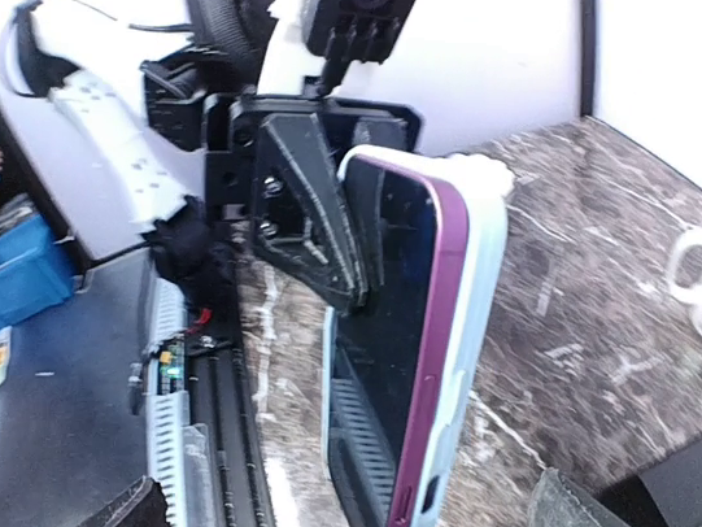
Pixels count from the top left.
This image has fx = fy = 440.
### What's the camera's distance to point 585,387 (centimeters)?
37.5 centimeters from the camera.

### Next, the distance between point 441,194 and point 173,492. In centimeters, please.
approx 41.7 centimeters

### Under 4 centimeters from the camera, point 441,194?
Nope.

